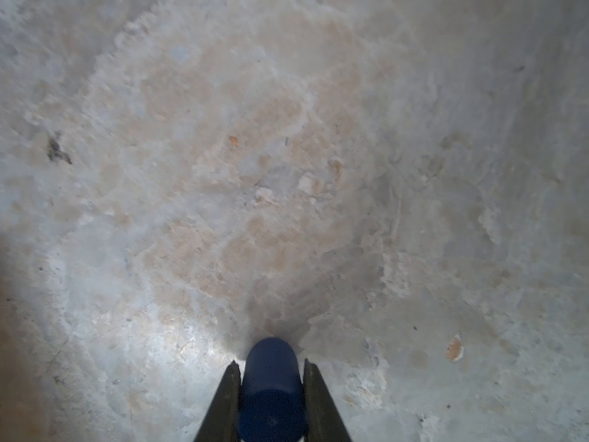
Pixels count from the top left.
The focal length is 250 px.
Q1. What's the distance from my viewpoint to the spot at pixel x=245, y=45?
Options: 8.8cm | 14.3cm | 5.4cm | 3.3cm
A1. 8.8cm

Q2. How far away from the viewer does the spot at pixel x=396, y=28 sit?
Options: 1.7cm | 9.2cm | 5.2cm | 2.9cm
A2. 9.2cm

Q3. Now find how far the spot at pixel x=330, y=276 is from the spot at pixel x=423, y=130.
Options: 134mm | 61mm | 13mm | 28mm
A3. 61mm

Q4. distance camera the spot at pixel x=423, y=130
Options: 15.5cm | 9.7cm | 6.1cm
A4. 9.7cm

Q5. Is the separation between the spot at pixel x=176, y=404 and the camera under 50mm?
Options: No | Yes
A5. No

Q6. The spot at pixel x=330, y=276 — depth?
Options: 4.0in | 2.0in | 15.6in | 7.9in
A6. 4.0in

